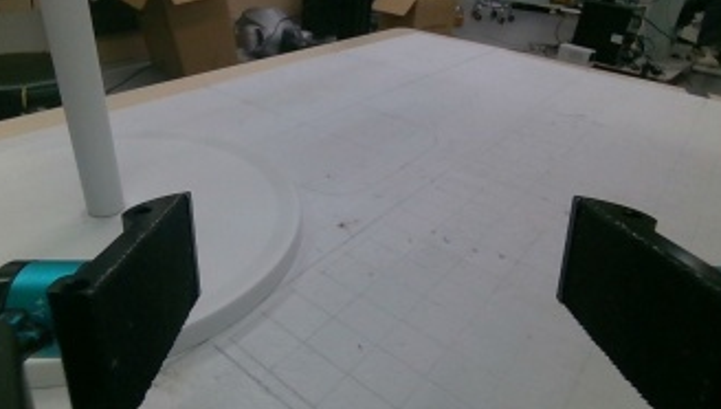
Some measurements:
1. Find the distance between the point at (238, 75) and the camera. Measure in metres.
0.494 metres
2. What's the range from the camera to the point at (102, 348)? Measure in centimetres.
6.4 centimetres
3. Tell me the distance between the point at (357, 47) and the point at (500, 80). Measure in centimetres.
19.5 centimetres
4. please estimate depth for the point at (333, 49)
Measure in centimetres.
60.8 centimetres
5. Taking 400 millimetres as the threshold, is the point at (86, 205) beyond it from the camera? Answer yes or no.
no
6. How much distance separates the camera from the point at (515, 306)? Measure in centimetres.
23.2 centimetres
